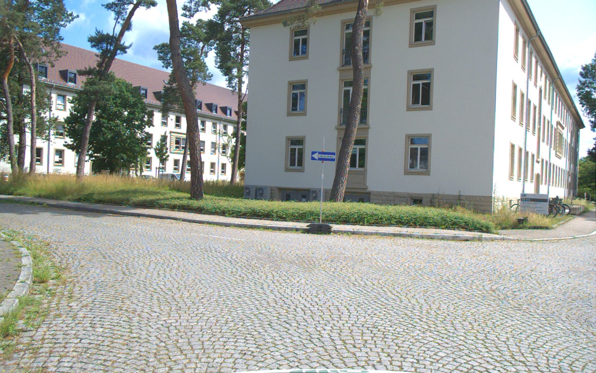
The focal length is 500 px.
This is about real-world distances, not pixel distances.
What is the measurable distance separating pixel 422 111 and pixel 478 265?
2001 cm

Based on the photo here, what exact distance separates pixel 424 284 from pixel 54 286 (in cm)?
545

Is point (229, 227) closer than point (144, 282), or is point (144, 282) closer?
point (144, 282)

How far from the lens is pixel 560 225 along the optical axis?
72.4ft

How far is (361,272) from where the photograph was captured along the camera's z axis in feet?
28.4

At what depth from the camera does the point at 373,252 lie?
1117 centimetres

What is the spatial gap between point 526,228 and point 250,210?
38.9 ft

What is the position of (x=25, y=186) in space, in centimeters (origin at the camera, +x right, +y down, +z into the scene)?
(-1532, 13, 2773)

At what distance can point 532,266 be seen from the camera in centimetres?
1003

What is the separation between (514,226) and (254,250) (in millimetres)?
15616

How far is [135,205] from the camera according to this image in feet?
71.4

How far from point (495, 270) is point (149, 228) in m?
9.41

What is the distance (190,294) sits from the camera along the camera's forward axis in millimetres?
6684

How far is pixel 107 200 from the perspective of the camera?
2287 cm

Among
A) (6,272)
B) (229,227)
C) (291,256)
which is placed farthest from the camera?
(229,227)

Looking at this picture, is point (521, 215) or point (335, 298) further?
point (521, 215)

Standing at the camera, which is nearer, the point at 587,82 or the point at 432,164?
the point at 432,164

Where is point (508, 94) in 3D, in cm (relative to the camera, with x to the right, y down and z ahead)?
(1207, -496, 2937)

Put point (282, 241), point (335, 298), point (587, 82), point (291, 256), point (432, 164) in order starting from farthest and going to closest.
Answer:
point (587, 82) → point (432, 164) → point (282, 241) → point (291, 256) → point (335, 298)

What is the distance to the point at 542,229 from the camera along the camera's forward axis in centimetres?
2098

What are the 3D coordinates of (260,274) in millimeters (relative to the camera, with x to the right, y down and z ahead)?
(-686, 1409, 8123)

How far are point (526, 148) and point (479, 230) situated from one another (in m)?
20.0

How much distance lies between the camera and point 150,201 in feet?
70.6
